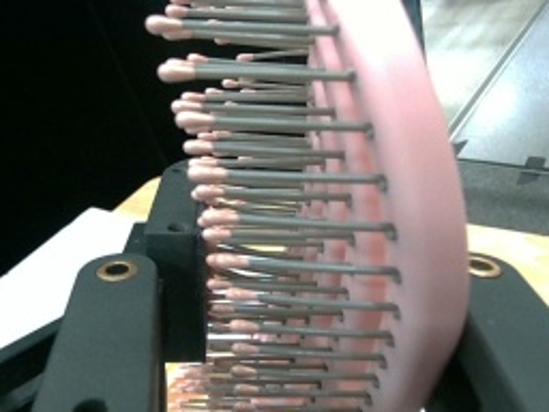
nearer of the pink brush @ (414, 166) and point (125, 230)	The pink brush @ (414, 166)
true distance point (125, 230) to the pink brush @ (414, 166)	47.1 centimetres
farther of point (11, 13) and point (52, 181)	Point (52, 181)
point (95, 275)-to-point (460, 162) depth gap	159.5 centimetres
